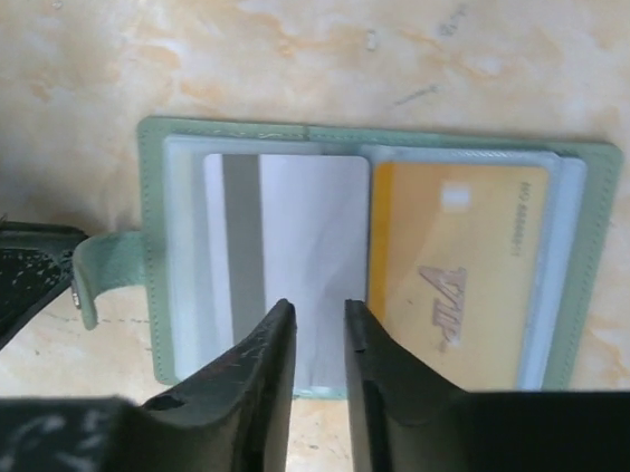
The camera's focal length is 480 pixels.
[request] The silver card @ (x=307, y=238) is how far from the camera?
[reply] 169 mm
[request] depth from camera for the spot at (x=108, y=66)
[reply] 164 mm
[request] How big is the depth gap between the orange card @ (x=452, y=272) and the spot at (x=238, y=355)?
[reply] 73 mm
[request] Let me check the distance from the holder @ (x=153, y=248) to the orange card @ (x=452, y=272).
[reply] 110 mm
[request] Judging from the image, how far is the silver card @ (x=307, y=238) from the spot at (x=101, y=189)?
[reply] 77 mm
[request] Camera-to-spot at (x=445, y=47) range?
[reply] 151 mm
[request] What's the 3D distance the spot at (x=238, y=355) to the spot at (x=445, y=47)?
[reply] 114 mm
